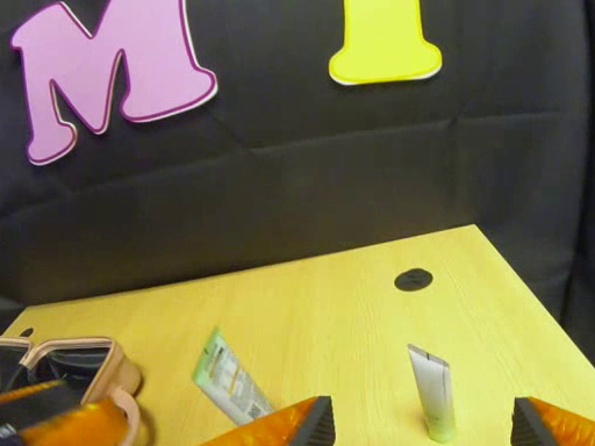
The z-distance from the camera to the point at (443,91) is 49.9 cm.
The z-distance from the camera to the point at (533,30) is 43.4 cm.
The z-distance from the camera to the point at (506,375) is 29.1 cm.
